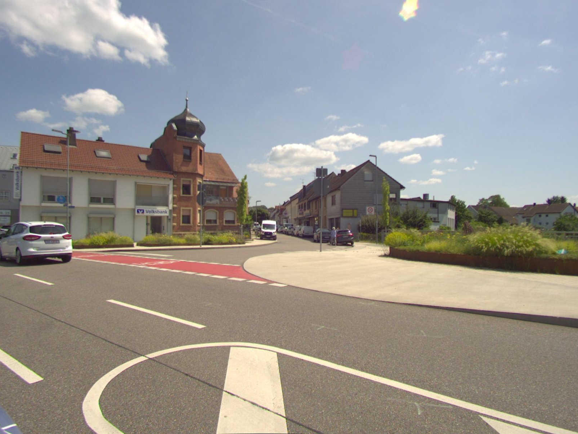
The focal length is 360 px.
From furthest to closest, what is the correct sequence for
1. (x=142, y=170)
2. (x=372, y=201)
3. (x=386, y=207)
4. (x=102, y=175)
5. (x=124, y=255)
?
1. (x=372, y=201)
2. (x=386, y=207)
3. (x=142, y=170)
4. (x=102, y=175)
5. (x=124, y=255)

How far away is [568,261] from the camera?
9590mm

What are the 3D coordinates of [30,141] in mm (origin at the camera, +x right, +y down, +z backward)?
(-22442, -6363, -29870)

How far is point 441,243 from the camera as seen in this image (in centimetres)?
1177

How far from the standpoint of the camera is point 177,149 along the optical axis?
34.4 metres

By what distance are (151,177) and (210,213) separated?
798cm

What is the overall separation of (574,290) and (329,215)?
145 ft

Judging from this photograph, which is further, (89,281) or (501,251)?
(501,251)

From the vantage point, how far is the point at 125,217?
3175cm

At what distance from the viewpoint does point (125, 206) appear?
3143 cm

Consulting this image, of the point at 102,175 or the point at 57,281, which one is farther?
the point at 102,175

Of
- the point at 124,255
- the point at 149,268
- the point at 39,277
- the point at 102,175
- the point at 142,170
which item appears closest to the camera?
the point at 39,277

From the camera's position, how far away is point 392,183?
46.1m

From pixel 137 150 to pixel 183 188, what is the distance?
22.7 ft

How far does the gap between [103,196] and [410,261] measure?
27.5 metres

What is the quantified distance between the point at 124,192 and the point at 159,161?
5.74 metres

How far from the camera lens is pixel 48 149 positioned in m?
29.5

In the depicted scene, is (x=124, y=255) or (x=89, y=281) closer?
(x=89, y=281)

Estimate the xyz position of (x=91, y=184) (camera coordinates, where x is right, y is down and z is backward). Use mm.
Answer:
(-16995, -2653, -29888)

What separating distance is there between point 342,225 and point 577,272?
117 ft

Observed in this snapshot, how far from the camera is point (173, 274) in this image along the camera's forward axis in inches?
413

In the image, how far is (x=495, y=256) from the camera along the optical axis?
10.3m

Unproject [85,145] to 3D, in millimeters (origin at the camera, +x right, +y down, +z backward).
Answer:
(-19237, -6522, -32913)
